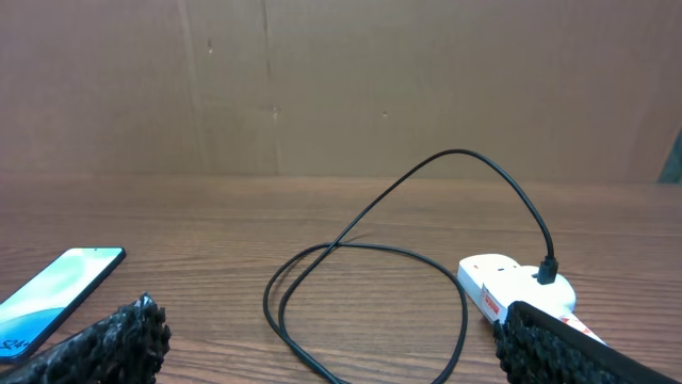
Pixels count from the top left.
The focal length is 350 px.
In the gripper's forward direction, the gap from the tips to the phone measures 7.6 inches.
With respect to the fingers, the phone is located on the left.
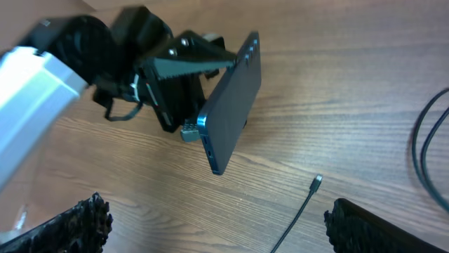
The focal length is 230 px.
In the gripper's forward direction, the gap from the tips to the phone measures 4.8 inches.
